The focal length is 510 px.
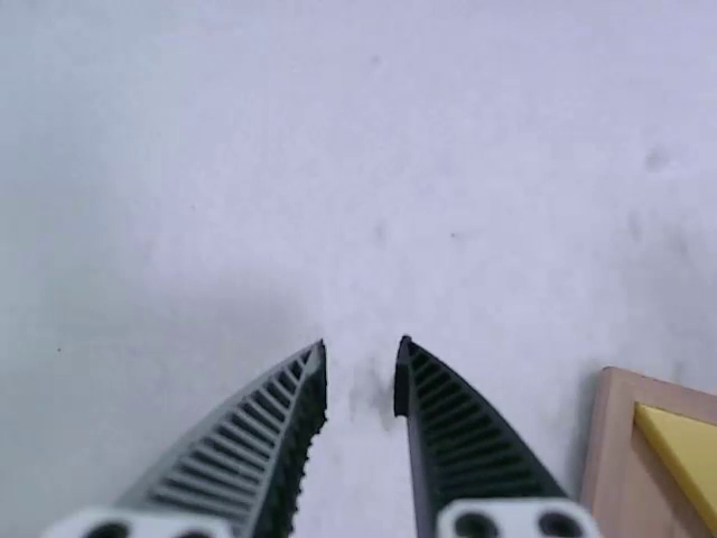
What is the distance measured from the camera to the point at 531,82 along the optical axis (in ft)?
0.634

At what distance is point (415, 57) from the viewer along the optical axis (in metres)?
0.194

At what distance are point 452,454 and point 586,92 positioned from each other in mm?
158

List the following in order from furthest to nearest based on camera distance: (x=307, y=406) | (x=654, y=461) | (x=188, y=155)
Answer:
(x=188, y=155)
(x=654, y=461)
(x=307, y=406)

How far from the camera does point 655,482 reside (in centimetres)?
15.6

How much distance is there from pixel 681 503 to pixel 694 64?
15.9 centimetres

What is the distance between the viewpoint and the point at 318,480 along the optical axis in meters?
0.159

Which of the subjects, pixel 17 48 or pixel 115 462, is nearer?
pixel 115 462

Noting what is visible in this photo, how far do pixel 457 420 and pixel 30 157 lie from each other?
0.561 ft

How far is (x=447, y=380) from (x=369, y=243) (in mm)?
71

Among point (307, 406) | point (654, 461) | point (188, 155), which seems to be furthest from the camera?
point (188, 155)

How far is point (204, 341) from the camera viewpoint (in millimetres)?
168

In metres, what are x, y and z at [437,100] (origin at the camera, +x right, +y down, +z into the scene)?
(0.034, -0.061, 0.190)

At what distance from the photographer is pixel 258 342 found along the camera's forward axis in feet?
0.553

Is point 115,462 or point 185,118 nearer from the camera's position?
point 115,462

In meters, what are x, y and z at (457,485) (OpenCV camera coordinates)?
(0.019, 0.038, 0.087)

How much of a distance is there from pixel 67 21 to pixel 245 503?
19.4cm

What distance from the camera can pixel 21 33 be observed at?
19.3cm

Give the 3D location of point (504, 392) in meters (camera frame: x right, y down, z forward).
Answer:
(0.052, 0.042, 0.167)

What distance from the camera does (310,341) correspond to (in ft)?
0.554

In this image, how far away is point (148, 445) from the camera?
16.0 cm

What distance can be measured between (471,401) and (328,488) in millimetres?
73

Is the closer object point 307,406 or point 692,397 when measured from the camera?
point 307,406
